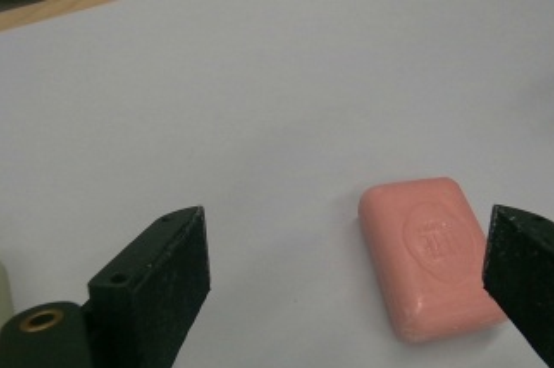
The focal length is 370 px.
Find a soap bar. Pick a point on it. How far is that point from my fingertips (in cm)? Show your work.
Where the fingertips would meet: at (339, 231), depth ≈ 11.4 cm
Soap bar: at (429, 257), depth ≈ 17.0 cm
Ahead = object depth − fingertip depth = 17.0 − 11.4 = 5.6 cm
Right of the fingertips ≈ 4.5 cm
Down from the fingertips ≈ 1.5 cm
Total distance = √(ahead² + right² + down²) = √(5.6² + 4.5² + 1.5²) = 7.3 cm
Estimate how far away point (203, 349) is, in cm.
17.0
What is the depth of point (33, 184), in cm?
21.6
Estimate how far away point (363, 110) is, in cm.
25.9
